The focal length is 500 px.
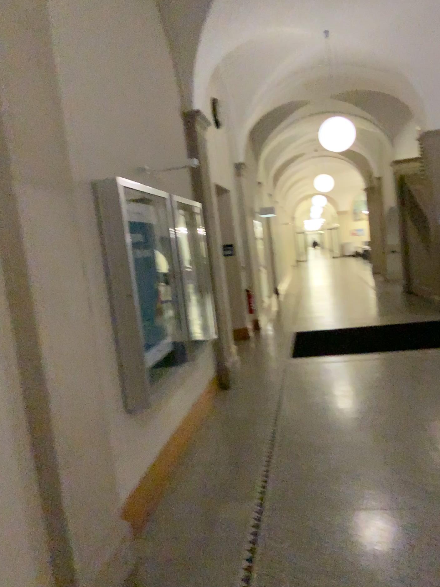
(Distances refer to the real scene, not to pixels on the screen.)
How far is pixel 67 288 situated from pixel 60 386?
476 mm

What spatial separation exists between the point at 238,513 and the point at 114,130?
2.73m

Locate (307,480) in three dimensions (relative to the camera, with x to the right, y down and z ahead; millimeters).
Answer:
(600, 1292, 3453)

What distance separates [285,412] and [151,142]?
9.27 ft

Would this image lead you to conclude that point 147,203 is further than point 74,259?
Yes

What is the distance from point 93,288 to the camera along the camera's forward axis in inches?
116

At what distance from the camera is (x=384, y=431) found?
4140 mm

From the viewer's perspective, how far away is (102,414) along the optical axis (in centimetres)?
273

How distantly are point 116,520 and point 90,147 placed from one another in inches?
86.2

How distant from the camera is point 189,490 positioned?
11.6 ft

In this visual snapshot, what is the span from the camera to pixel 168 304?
13.7 ft

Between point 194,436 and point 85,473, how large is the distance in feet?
7.33

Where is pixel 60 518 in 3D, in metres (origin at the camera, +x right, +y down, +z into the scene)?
(-0.70, 0.99, 2.20)

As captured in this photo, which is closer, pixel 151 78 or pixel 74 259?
pixel 74 259

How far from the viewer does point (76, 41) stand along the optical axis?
302 cm

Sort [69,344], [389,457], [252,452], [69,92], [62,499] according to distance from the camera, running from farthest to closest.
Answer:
[252,452], [389,457], [69,92], [69,344], [62,499]

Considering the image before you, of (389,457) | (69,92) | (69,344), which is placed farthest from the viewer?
(389,457)

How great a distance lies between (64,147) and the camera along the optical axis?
2.58m

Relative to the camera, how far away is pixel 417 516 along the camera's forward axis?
2930 millimetres

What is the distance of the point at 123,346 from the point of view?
10.3ft

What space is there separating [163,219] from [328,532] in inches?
102

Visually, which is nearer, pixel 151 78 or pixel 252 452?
pixel 252 452

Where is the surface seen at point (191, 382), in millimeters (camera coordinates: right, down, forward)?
(-277, 871, 4910)
